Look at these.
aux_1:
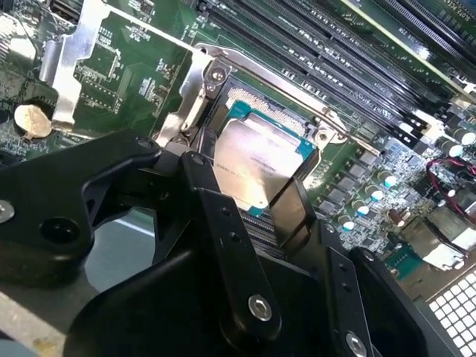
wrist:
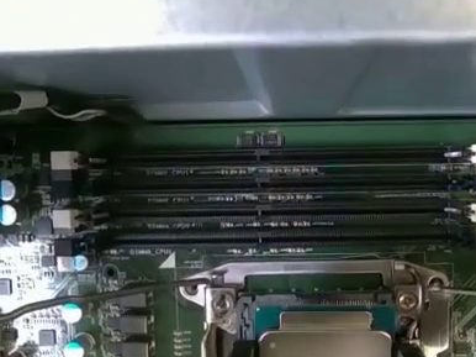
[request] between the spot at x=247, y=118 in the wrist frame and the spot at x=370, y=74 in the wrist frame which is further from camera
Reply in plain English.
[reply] Comparing the spot at x=370, y=74 in the wrist frame and the spot at x=247, y=118 in the wrist frame, the more distant object is the spot at x=247, y=118 in the wrist frame.
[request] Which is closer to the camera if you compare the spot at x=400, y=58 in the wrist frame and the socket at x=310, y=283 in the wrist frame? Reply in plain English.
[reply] Between the socket at x=310, y=283 in the wrist frame and the spot at x=400, y=58 in the wrist frame, the nearer to the camera turns out to be the spot at x=400, y=58 in the wrist frame.
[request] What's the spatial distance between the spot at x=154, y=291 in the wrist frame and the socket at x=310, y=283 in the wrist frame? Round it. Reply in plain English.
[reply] A straight line from the spot at x=154, y=291 in the wrist frame to the socket at x=310, y=283 in the wrist frame would be 0.06 m long.
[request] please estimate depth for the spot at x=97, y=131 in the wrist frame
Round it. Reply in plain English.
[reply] The z-distance from the camera to the spot at x=97, y=131 in the wrist frame is 0.19 m.
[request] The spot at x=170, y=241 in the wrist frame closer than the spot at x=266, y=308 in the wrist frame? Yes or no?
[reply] no
